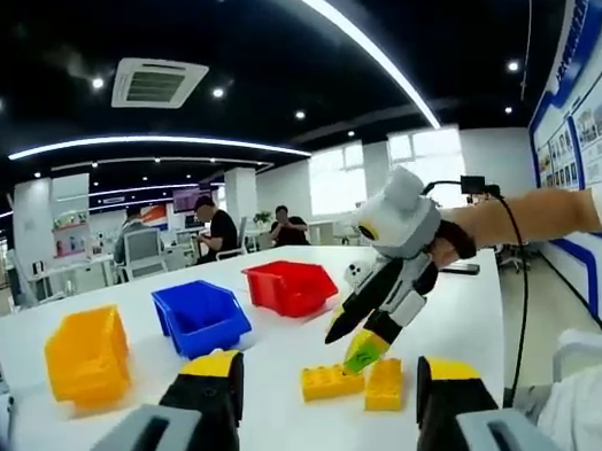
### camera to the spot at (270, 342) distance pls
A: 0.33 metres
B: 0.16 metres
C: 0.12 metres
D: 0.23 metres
A

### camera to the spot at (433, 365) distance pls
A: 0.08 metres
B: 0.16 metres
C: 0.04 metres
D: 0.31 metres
A

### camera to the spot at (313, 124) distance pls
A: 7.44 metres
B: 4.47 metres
B

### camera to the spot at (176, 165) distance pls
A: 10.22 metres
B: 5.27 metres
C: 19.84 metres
B

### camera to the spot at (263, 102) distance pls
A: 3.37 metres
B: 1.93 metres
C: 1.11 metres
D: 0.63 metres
A

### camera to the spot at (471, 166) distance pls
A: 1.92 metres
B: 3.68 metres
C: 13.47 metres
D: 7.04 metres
B

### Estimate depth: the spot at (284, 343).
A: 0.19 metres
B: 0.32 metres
B

